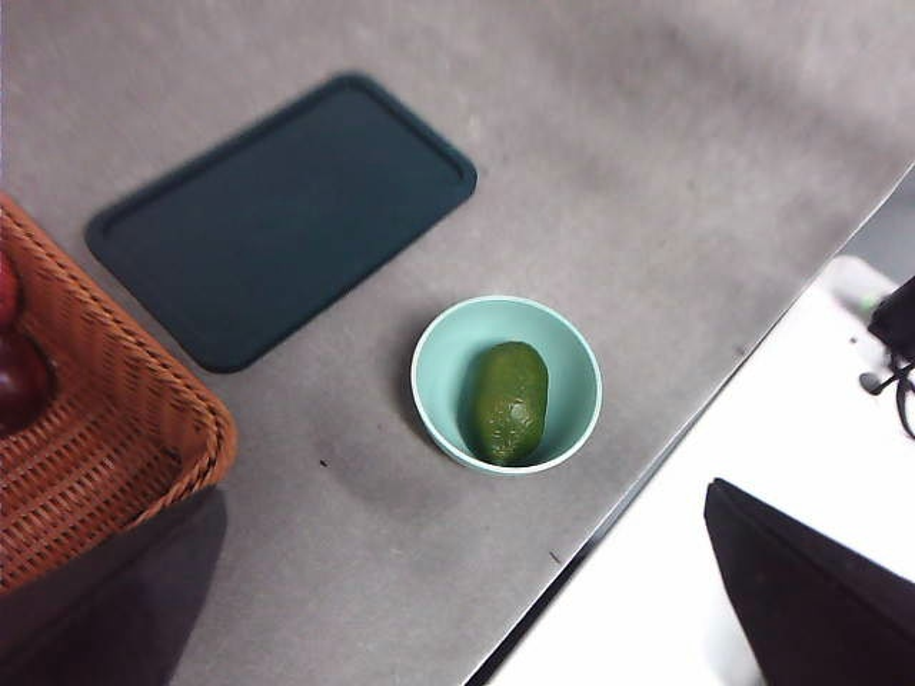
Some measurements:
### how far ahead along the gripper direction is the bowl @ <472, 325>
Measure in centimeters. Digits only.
31.7

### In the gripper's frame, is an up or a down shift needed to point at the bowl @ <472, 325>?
down

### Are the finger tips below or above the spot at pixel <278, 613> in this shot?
above

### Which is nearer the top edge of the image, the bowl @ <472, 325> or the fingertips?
the bowl @ <472, 325>

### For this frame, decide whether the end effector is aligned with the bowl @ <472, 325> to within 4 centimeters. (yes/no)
no

